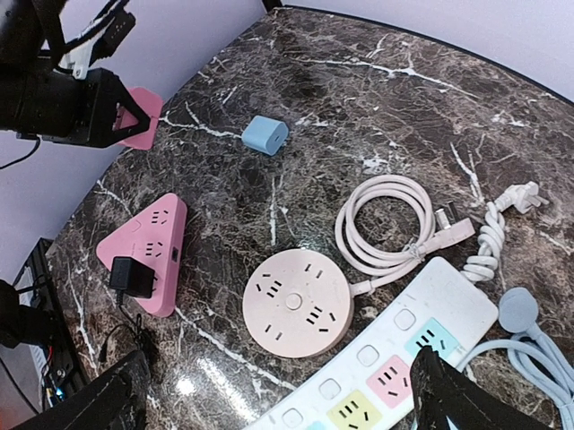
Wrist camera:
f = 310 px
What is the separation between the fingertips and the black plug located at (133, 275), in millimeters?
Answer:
241 mm.
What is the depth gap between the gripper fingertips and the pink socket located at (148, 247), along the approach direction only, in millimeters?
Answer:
229 mm.
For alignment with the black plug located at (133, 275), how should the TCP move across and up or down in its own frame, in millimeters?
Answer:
Left: 149 mm / down: 90 mm.
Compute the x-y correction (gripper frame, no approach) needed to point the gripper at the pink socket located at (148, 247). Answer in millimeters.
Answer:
Left: 157 mm / down: 94 mm.
